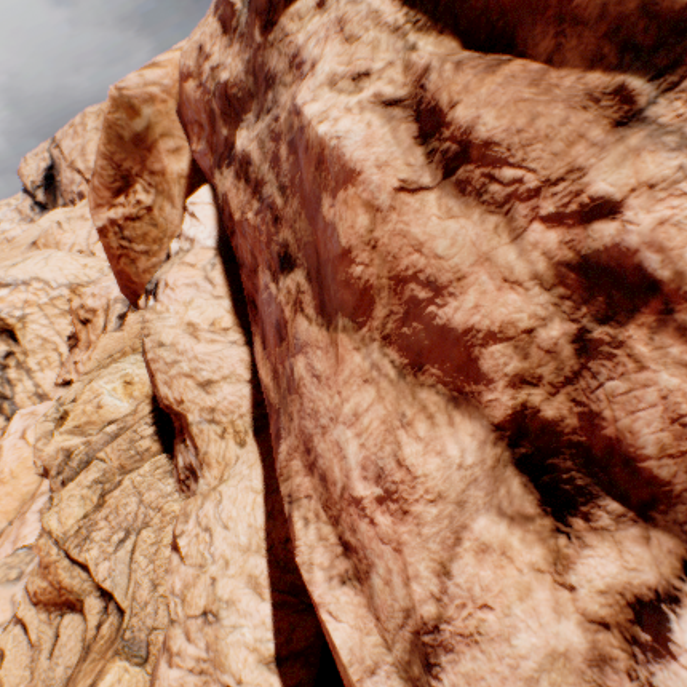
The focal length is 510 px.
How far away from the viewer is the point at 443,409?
2.15 m

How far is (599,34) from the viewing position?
1795 millimetres

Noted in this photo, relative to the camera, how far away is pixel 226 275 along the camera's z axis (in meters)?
5.06

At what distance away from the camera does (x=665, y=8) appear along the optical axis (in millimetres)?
1600

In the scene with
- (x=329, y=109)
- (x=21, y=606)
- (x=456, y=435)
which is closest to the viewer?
(x=456, y=435)

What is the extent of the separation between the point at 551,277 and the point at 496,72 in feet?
2.92

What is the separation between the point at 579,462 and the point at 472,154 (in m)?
1.24

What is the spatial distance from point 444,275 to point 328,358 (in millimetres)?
847

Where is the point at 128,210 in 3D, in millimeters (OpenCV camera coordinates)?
(-3190, -1994, 7663)

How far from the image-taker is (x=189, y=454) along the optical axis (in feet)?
16.4

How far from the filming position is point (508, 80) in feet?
6.49

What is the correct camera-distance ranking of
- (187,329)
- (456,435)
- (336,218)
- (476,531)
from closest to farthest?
(476,531)
(456,435)
(336,218)
(187,329)

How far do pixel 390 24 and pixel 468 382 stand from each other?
6.22ft

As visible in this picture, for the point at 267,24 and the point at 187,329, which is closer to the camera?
the point at 267,24

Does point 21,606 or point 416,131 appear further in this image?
point 21,606

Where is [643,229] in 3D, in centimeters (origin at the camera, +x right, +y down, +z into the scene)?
(92, -35, 154)

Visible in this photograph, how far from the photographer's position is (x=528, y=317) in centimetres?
188

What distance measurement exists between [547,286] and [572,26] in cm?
98

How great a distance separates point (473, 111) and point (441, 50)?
0.61 metres

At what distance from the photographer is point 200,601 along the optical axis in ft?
13.3

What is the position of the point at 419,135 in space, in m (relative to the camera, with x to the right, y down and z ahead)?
(0.34, -0.93, 2.27)

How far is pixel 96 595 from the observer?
5.79 meters

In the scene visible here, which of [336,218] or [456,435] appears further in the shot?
[336,218]
